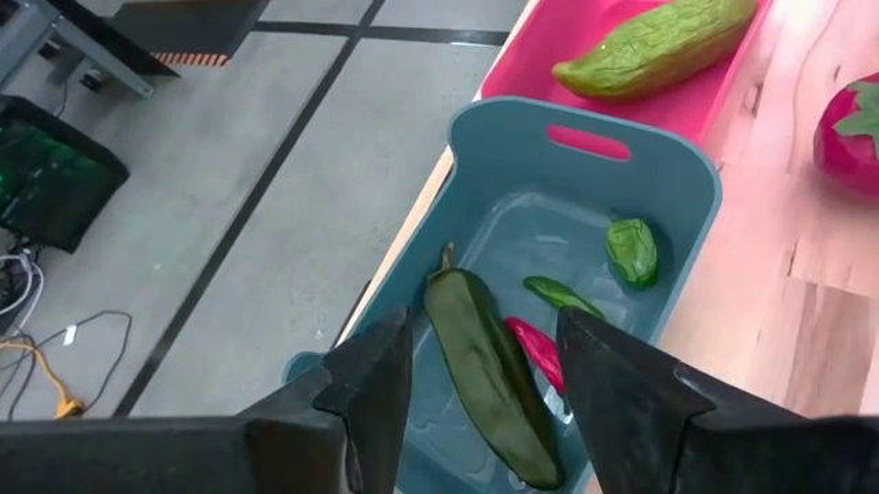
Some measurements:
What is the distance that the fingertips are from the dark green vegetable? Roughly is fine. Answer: 0.13 metres
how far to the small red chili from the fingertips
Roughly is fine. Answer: 0.15 metres
